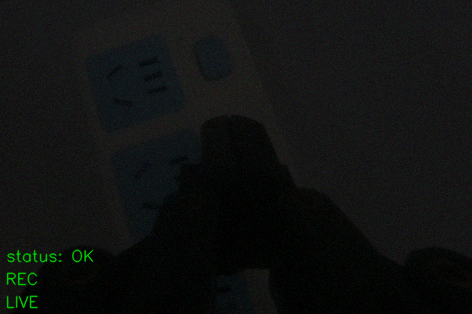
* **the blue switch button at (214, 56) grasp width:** 0.5 inches
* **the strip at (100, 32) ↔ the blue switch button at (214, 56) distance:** 1.9 inches
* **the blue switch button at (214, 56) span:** 0.7 inches
